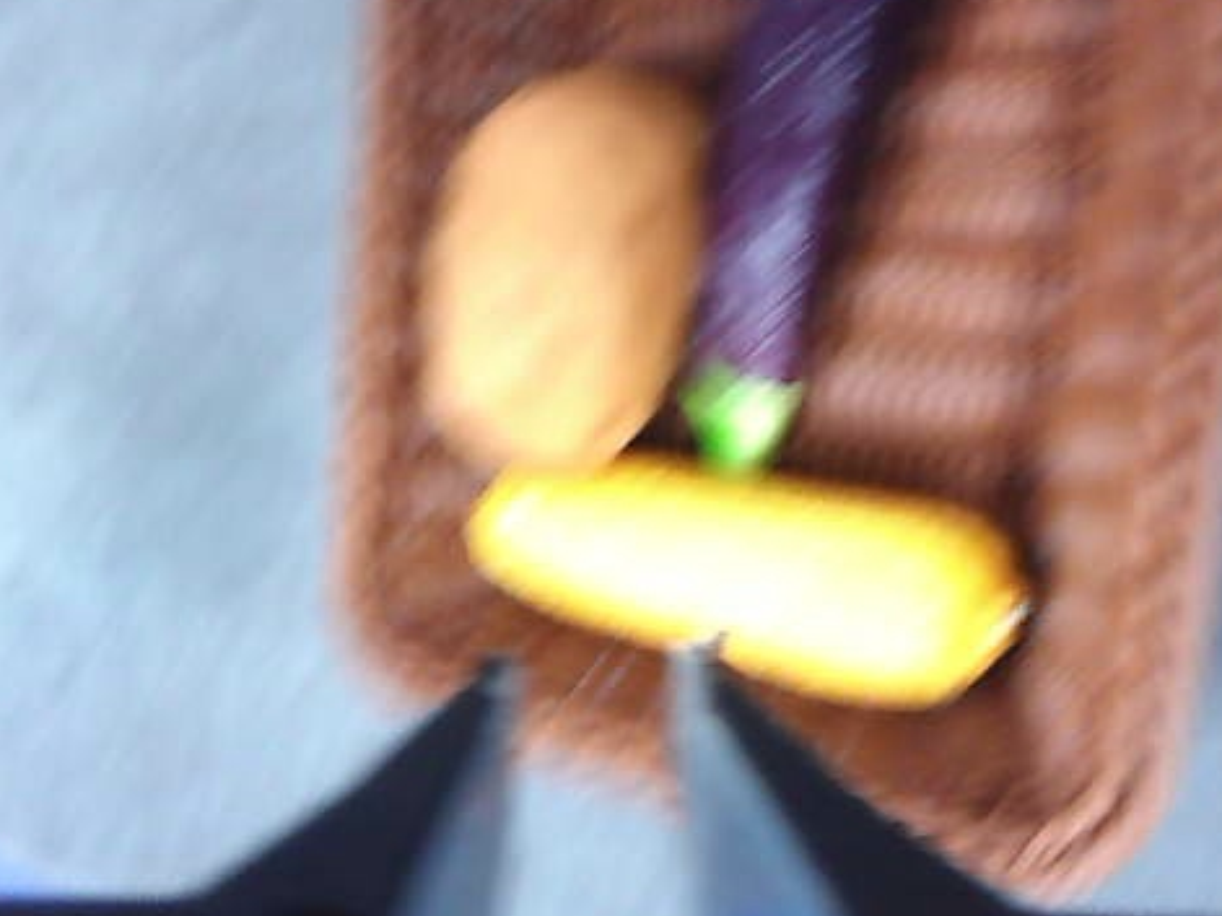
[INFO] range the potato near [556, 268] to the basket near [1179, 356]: 4.9 inches
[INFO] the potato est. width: 2.6 inches
